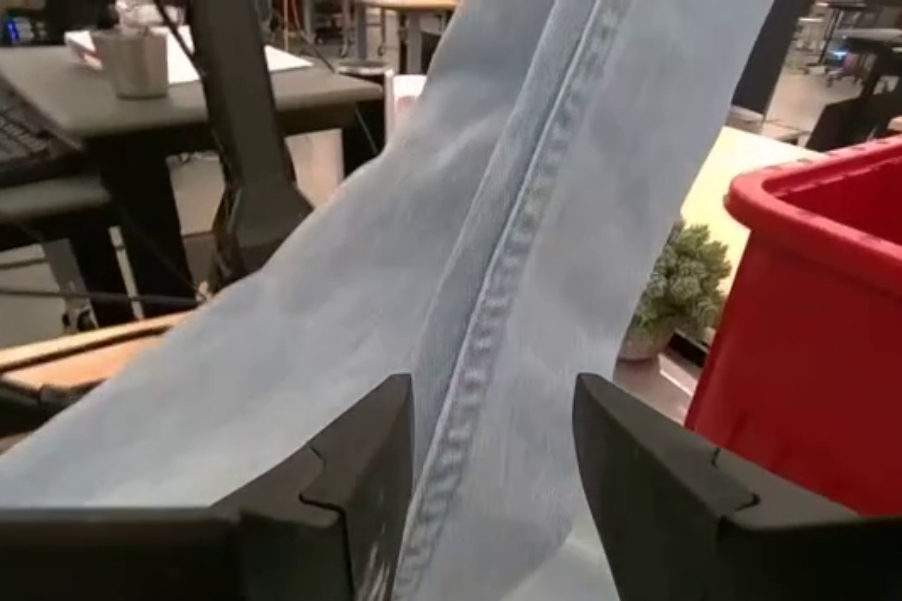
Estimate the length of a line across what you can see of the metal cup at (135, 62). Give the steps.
True size ≈ 7.7 cm
Endpoints: (103, 66), (166, 60)
Apparent size = √((166 - 103)² + (66 - 60)²) = 63 px
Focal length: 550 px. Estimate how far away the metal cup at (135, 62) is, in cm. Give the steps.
Depth = focal length × true size / apparent size = 550 × 7.7 / 63 = 67.2 cm
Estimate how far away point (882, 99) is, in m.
2.259
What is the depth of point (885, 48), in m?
2.212
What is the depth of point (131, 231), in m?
0.695
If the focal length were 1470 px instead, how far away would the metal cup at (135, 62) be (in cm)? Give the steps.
Depth = focal length × true size / apparent size = 1470 × 7.7 / 63 = 179.7 cm
